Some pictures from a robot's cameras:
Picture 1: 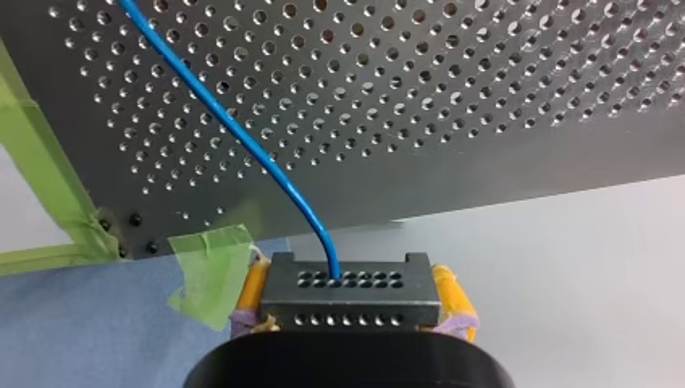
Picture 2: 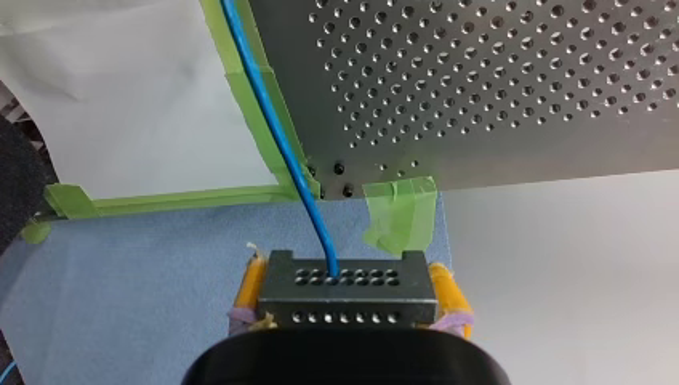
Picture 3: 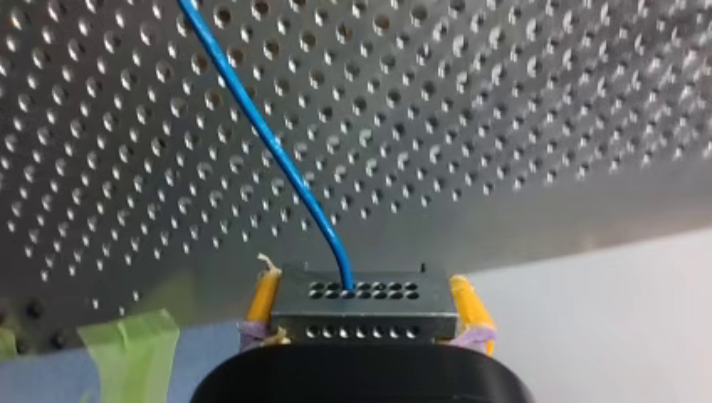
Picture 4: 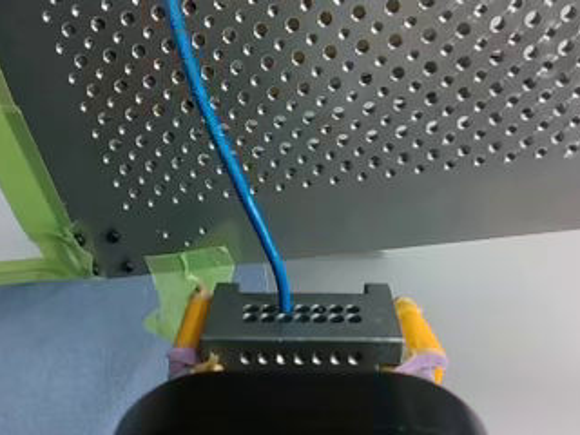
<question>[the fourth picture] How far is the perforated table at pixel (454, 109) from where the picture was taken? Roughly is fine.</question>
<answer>The camera is 36 cm from the perforated table at pixel (454, 109).</answer>
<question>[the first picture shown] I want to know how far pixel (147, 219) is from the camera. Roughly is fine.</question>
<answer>Somewhere near 41 cm.</answer>
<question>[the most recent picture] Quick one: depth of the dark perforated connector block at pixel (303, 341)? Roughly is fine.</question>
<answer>About 11 cm.</answer>
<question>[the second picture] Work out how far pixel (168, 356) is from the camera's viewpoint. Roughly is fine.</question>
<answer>Maybe 71 cm.</answer>
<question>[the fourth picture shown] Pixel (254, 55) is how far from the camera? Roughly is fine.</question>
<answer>It's about 35 cm away.</answer>
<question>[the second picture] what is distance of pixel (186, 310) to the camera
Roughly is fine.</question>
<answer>I'd say 68 cm.</answer>
